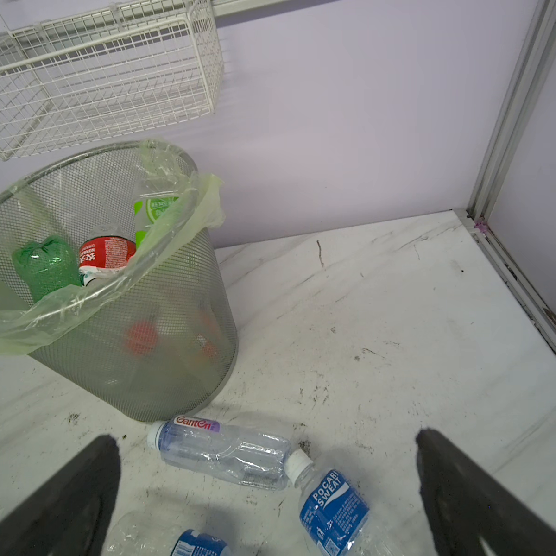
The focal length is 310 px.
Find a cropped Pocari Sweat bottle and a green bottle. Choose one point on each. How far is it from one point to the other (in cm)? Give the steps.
Cropped Pocari Sweat bottle: at (344, 529), depth: about 29.4 cm
Green bottle: at (44, 263), depth: about 36.3 cm
Gap in the image plane: about 40.7 cm
Depth gap = 36.3 - 29.4 = 6.9 cm
Total distance = sqrt(gap in the image plane^2 + depth gap^2) = sqrt(40.7^2 + 6.9^2) = 41.3 cm
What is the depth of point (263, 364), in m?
0.484
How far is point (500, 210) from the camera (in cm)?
59.5
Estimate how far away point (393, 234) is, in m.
0.611
